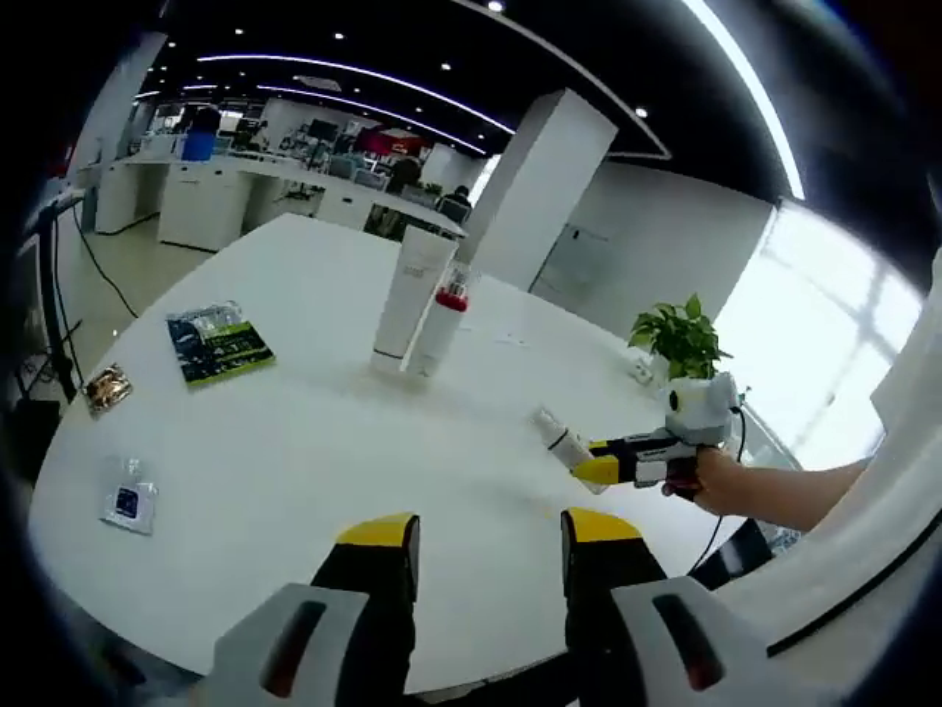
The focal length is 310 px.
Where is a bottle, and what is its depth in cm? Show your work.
Pixel: (449, 305)
Edges: (419, 375), (466, 266)
Apparent span = √((466 - 419)² + (375 - 266)²) = 119 px
Real span ≈ 14.4 cm
Depth = focal length × real span / apparent span = 310 × 14.4 / 119 = 37.5 cm
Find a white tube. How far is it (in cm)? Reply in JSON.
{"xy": [427, 254], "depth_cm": 31.7}
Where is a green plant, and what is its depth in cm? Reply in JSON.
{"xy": [674, 332], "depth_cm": 90.7}
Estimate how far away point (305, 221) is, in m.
0.803
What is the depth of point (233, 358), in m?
0.262
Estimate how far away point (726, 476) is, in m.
0.238
